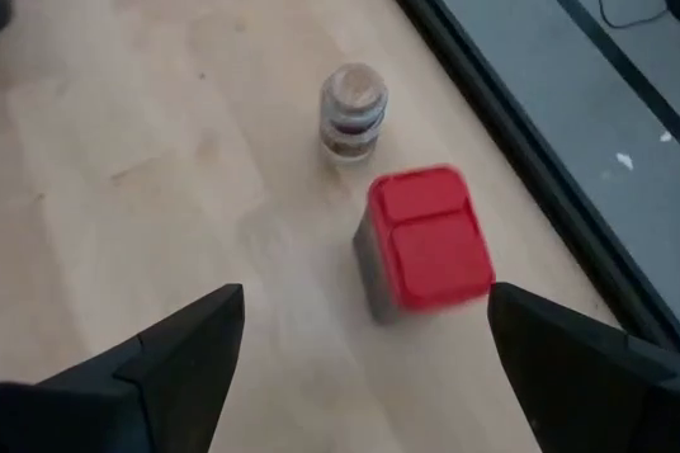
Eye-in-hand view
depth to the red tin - 7.2 in
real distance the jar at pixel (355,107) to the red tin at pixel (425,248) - 3.7 in
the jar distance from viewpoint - 9.1 in
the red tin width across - 2.5 in
